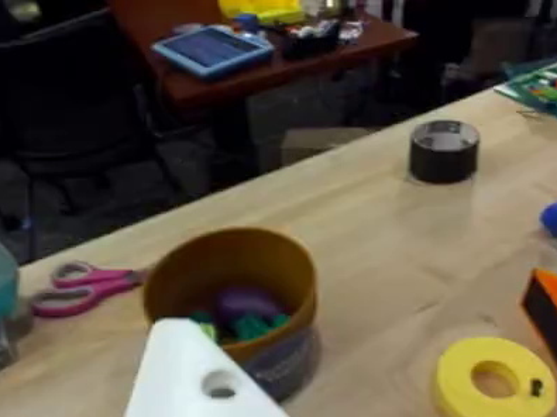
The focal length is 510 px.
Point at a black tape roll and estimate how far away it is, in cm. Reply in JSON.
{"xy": [446, 138], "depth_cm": 64.2}
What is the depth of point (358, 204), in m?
0.63
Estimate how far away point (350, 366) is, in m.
0.45
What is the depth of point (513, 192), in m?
0.62
